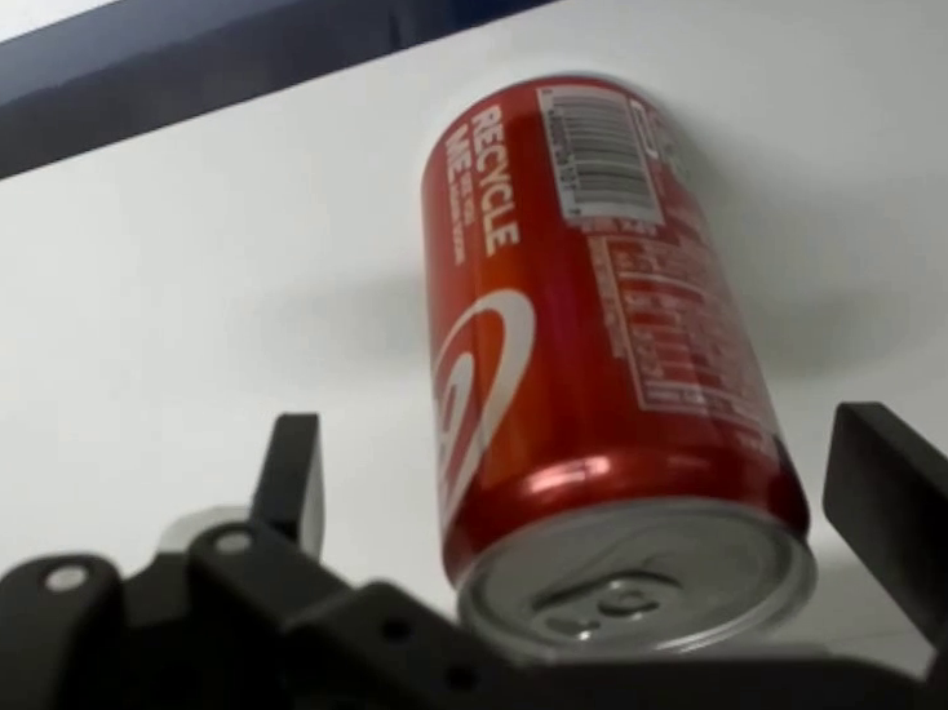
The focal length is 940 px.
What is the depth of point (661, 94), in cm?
19.5
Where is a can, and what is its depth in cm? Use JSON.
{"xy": [621, 488], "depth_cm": 12.6}
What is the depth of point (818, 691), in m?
0.088
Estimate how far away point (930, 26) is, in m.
0.185
